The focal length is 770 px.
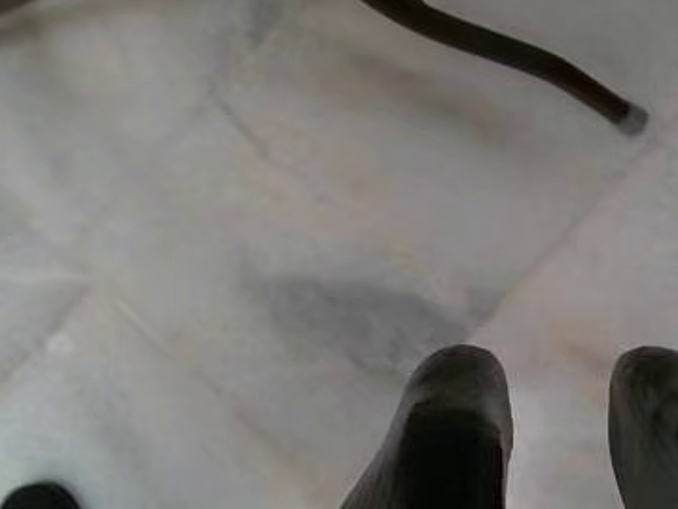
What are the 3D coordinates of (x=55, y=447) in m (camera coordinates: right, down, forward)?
(-0.238, 0.166, 0.676)

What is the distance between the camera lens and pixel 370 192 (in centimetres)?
69.0

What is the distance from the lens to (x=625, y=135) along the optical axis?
0.67m

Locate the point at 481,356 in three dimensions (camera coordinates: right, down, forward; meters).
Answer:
(0.018, 0.013, 0.093)

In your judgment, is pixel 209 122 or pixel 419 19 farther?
pixel 209 122

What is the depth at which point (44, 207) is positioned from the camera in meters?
0.73

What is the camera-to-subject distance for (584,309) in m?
0.64

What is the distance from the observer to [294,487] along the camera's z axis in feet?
2.10

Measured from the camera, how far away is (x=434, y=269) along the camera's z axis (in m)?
0.67

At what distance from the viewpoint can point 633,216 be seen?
0.65 metres

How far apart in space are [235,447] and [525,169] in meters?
0.35

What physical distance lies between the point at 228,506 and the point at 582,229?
0.39 metres

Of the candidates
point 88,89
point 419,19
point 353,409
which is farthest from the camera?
point 88,89

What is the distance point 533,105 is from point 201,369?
0.38 metres

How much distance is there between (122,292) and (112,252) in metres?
0.04

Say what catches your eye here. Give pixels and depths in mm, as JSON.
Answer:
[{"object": "floor", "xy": [313, 214], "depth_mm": 692}]

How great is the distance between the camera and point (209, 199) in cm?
70.9

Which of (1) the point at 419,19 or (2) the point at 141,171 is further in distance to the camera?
(2) the point at 141,171
